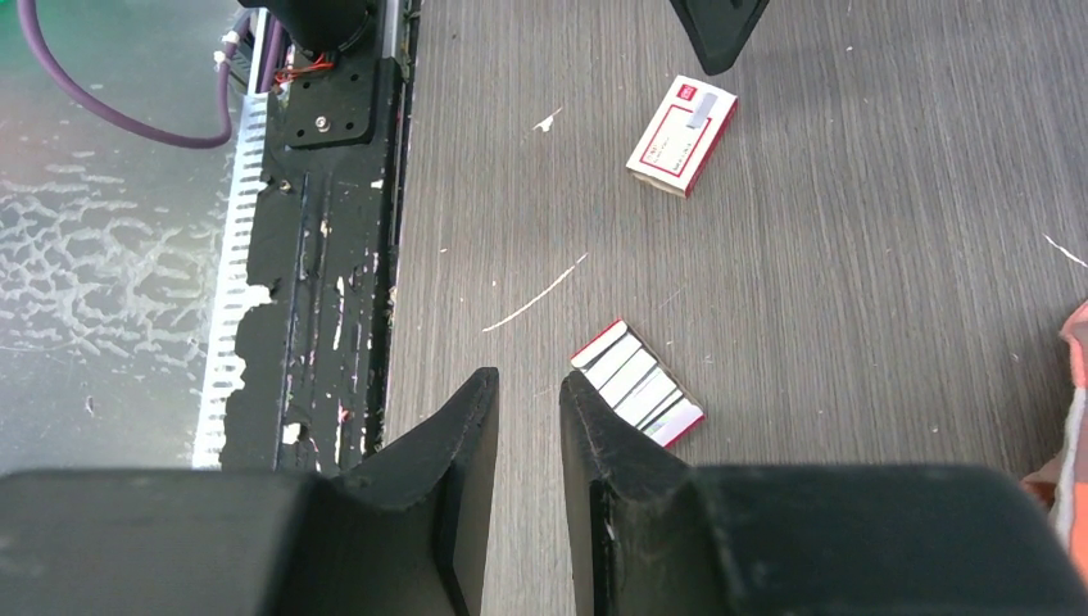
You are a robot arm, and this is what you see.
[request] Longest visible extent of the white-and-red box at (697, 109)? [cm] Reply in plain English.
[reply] Measured along its longest side, the white-and-red box at (697, 109) is about 7.0 centimeters.
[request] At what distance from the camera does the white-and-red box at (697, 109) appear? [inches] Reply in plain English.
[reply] The camera is separated from the white-and-red box at (697, 109) by 13.0 inches.
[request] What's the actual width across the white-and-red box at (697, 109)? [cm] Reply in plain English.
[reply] Side to side, the width of the white-and-red box at (697, 109) is about 4.1 centimeters.
